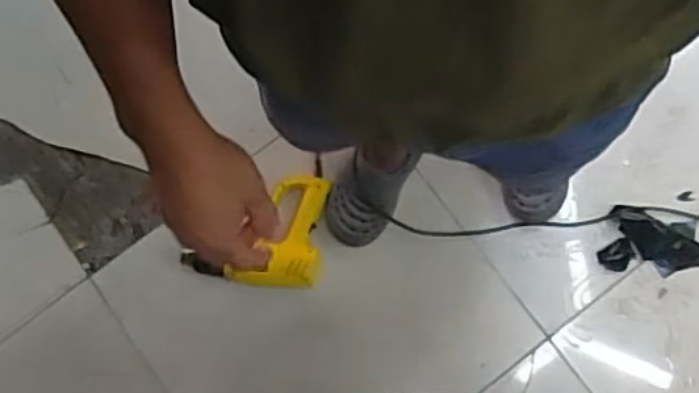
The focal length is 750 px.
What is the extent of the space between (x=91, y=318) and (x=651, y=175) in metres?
1.056

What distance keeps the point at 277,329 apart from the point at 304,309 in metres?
0.059

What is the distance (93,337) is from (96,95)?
1.594ft

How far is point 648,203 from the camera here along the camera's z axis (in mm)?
1330

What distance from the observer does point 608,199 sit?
1.313 metres

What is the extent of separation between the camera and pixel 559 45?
405mm

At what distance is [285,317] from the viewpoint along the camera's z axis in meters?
1.420

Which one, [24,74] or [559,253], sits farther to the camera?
[24,74]

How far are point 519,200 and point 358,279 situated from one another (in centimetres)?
34.5

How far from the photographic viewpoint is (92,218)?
147.7 centimetres

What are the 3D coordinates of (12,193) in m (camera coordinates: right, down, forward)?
(-0.636, -0.007, 1.496)

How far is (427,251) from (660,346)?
45.6cm

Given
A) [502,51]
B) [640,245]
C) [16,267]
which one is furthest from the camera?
[16,267]

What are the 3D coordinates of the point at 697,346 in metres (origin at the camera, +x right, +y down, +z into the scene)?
(0.623, 0.270, 1.301)

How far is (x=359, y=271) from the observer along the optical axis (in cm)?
144.2

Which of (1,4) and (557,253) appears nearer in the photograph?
(557,253)

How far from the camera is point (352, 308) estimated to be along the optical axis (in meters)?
1.427

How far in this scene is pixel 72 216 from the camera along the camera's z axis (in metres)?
1.487

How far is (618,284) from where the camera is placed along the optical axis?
1.347 metres

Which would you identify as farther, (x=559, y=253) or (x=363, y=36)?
(x=559, y=253)

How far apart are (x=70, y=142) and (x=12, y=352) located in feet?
1.337

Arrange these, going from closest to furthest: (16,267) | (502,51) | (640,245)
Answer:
(502,51) < (640,245) < (16,267)

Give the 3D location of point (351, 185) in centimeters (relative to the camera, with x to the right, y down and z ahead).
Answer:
(0.5, -1.9, 135.9)
